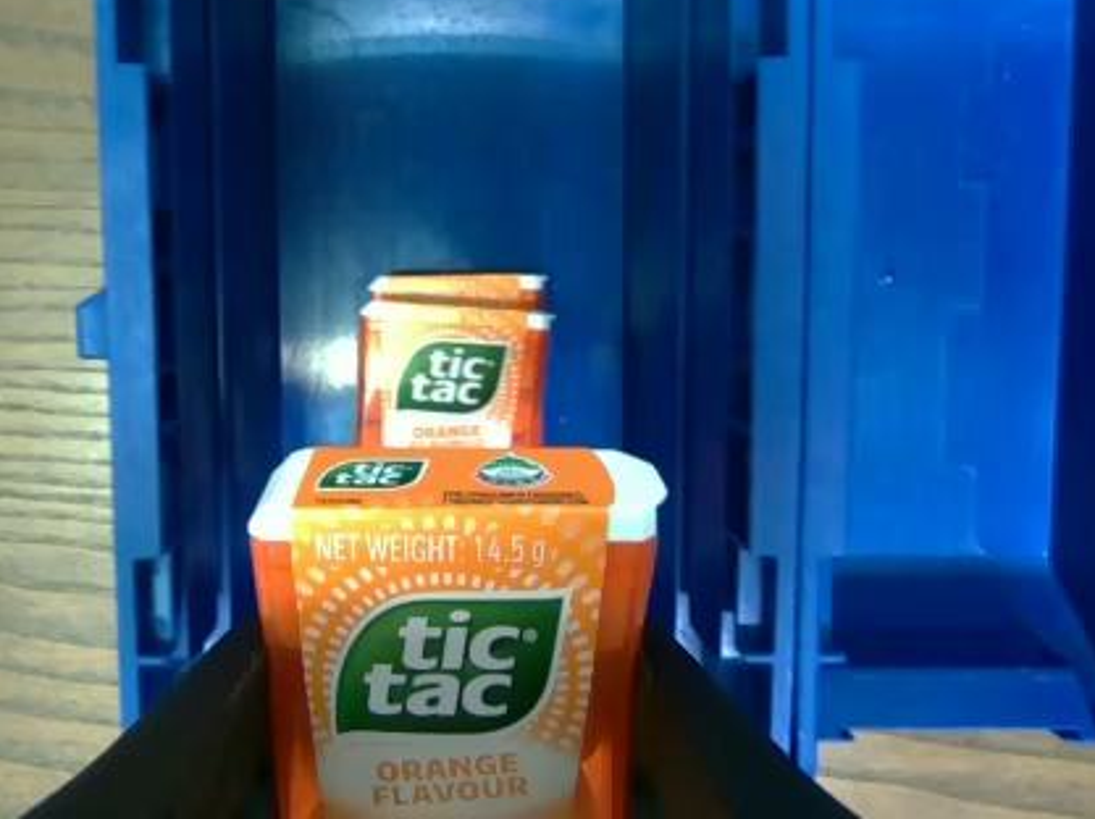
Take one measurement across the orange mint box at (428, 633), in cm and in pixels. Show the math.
True size: about 3.4 cm
Edge pixels: (266, 633), (639, 633)
Apparent size = 639 - 266 = 373 px
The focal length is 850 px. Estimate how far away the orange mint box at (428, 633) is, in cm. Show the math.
Depth = focal length * true size / apparent size = 850 * 3.4 / 373 = 7.7 cm
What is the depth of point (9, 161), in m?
0.200
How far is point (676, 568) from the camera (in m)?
0.158
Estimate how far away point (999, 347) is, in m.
0.195
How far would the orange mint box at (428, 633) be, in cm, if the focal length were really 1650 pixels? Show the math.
Depth = focal length * true size / apparent size = 1650 * 3.4 / 373 = 15.0 cm
